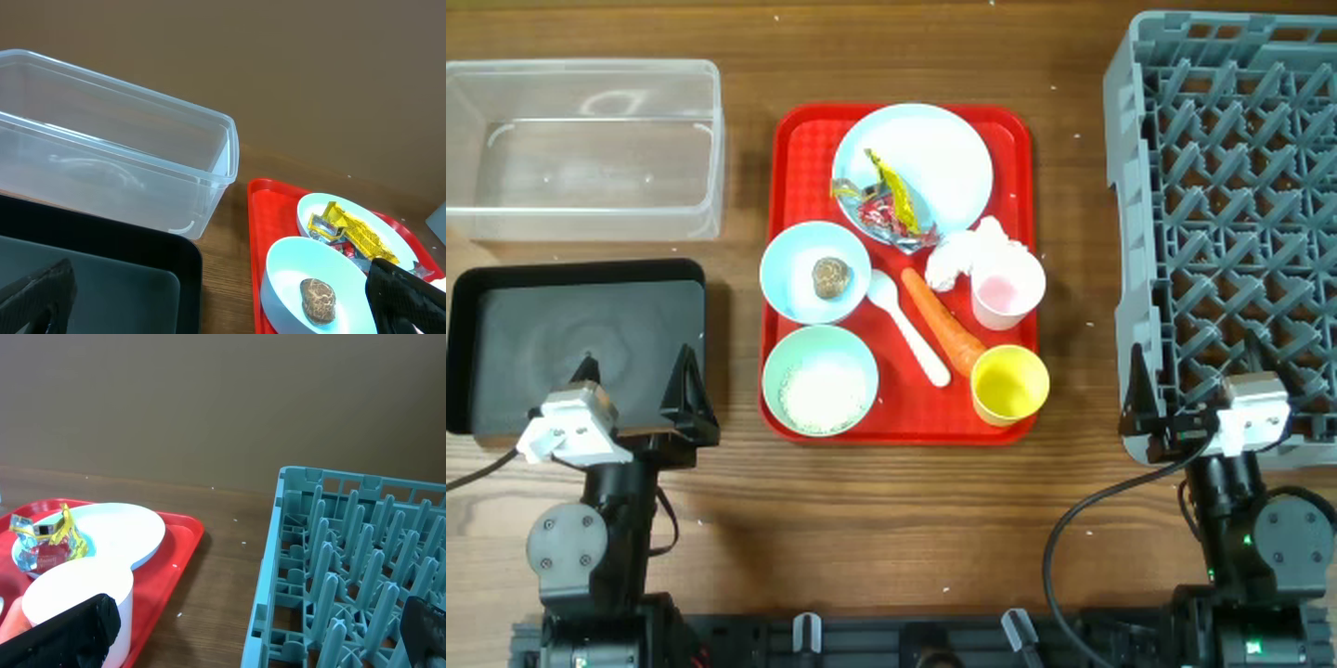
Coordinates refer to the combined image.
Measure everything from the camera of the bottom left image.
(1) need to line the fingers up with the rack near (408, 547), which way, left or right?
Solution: right
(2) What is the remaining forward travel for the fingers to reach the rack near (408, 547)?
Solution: 0.231 m
